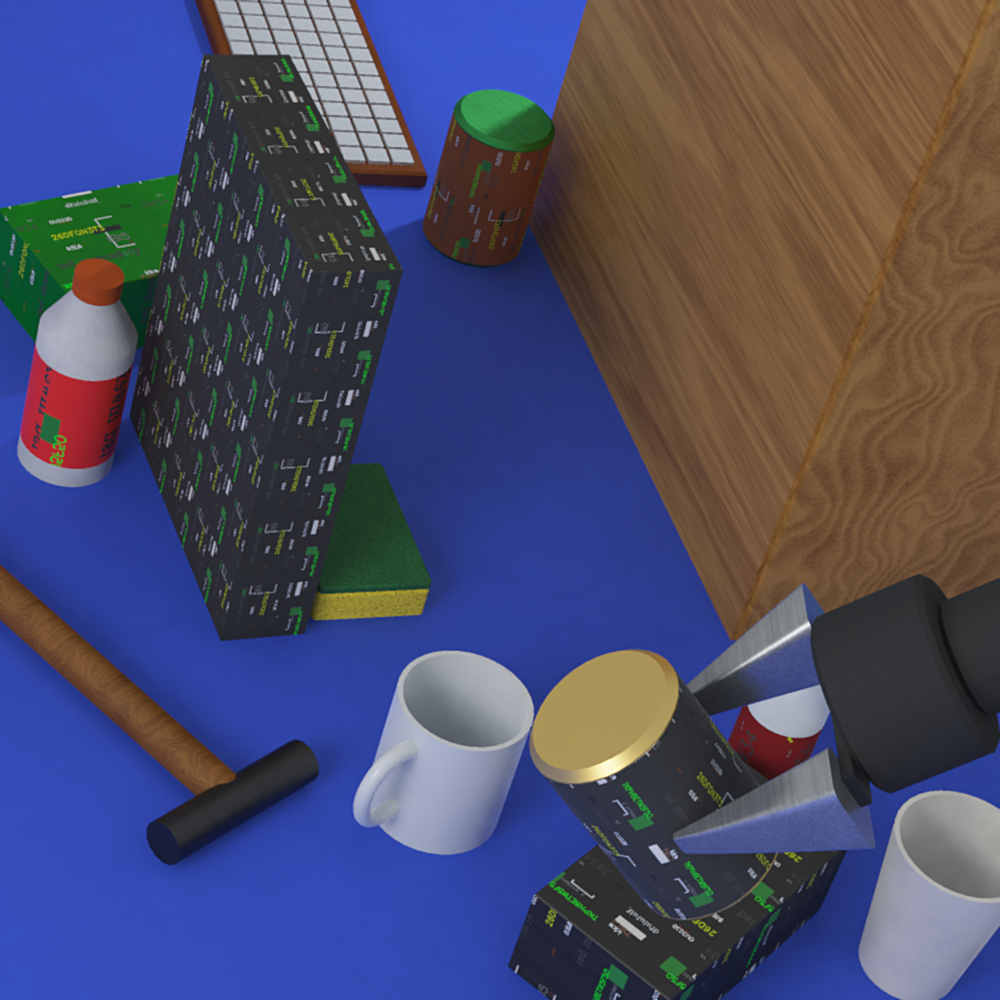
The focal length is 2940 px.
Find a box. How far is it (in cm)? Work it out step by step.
Pixel: (261, 343)
Edges: (210, 615), (315, 104)
Size in pixels = √((315 - 210)² + (615 - 104)²) = 522 px
Physical size ≈ 31.6 cm
Distance from the camera = focal length × physical size / size in pixels = 2940 × 31.6 / 522 = 178.0 cm
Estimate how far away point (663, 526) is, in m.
1.955
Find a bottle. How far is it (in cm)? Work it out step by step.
Pixel: (79, 380)
Edges: (32, 362), (128, 382)
Size in pixels = √((128 - 32)² + (382 - 362)²) = 98 px
Physical size ≈ 5.9 cm
Distance from the camera = focal length × physical size / size in pixels = 2940 × 5.9 / 98 = 177.0 cm
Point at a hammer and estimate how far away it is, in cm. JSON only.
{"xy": [160, 735], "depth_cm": 166.8}
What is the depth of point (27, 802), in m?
1.637
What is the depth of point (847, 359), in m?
1.739
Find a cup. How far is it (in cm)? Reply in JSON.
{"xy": [925, 915], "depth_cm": 162.9}
